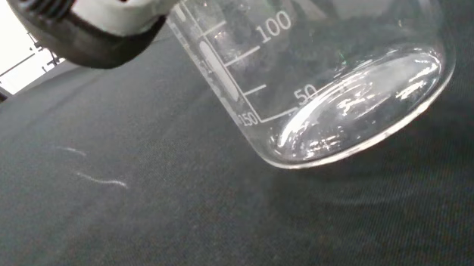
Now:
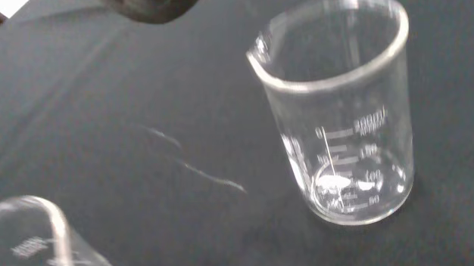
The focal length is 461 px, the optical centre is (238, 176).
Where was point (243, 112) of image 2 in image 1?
[165, 109]
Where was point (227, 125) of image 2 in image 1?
[142, 126]
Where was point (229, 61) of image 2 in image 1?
[173, 72]
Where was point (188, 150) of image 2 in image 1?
[89, 158]
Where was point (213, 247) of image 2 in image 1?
[54, 261]
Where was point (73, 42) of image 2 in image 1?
[45, 97]
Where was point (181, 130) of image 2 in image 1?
[93, 141]
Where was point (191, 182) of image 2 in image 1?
[73, 190]
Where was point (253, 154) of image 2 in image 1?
[155, 146]
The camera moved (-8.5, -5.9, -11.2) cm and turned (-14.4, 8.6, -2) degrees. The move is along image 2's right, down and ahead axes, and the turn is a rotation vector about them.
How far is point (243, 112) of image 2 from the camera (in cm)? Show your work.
Same point in image 1: (165, 109)
Lens distortion: small
Without the rotation = (165, 109) rotated by (14.4, -8.6, 2) degrees = (88, -26)
Shift in x = 88 - 243 = -155 px
Pixels from centre = 88 - 238 = -150 px
Depth = (focal length · move right - pixels from centre · move ahead) / shift = (461 · (-8.5) - (-150) · (-11.2)) / (-155) = (-3918.5 - 1680) / (-155) = -5598.5 / (-155) = 36.1 cm
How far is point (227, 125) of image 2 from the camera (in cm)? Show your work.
Same point in image 1: (142, 126)
Lens distortion: small
Without the rotation = (142, 126) rotated by (14.4, -8.6, 2) degrees = (62, -8)
Shift in x = 62 - 227 = -165 px
Pixels from centre = 62 - 238 = -176 px
Depth = (focal length · move right - pixels from centre · move ahead) / shift = (461 · (-8.5) - (-176) · (-11.2)) / (-165) = (-3918.5 - 1971.2) / (-165) = -5889.7 / (-165) = 35.7 cm
